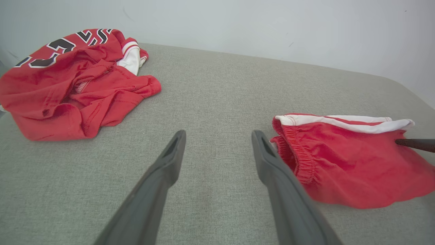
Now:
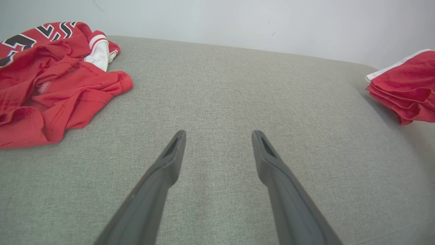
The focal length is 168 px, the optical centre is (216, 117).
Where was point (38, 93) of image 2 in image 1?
[76, 92]
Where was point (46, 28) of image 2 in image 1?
[85, 33]
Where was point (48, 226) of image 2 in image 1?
[81, 215]
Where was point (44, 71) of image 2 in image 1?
[82, 72]
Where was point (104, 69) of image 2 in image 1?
[135, 73]
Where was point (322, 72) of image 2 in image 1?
[341, 83]
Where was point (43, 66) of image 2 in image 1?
[81, 67]
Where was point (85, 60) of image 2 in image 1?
[118, 64]
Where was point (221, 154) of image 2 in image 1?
[243, 158]
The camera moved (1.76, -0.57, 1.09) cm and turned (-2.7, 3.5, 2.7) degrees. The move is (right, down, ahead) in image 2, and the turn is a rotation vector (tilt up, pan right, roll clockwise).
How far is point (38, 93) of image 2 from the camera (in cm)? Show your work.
In image 1: (76, 92)
Lens distortion: too large to triangulate
Depth ≈ 21.7 cm
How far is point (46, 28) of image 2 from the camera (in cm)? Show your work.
In image 1: (85, 33)
Lens distortion: too large to triangulate
Depth ≈ 25.4 cm
